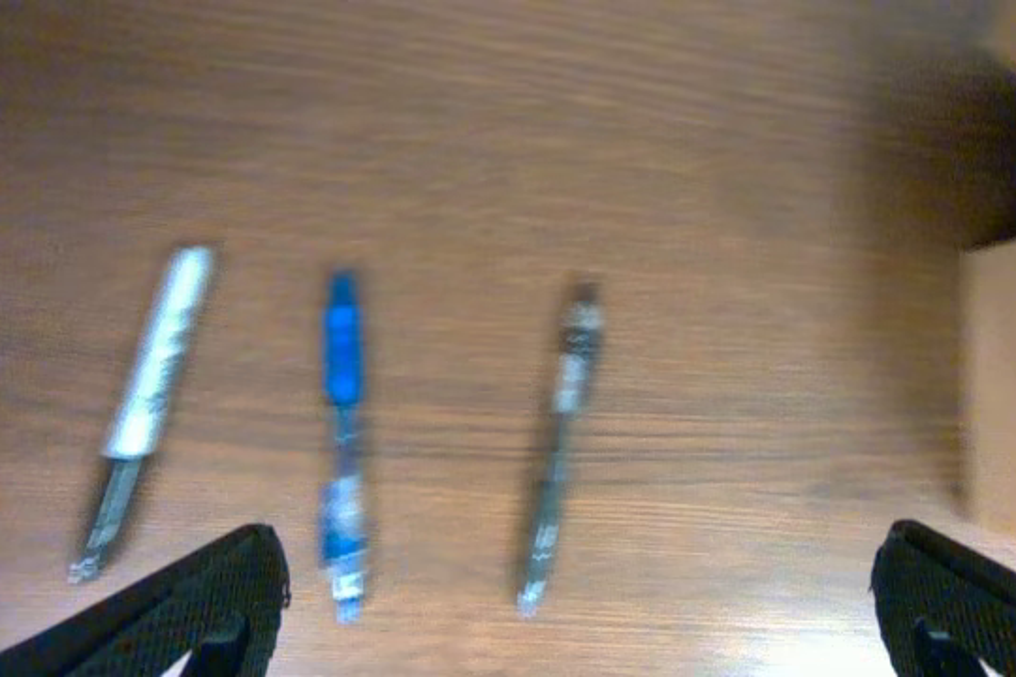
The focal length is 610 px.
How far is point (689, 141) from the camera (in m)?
0.288
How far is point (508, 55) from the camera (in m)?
0.280
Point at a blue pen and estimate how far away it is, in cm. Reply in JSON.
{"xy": [345, 536], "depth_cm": 25.1}
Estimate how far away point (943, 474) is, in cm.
29.3
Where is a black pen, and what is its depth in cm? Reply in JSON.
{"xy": [582, 320], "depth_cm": 26.9}
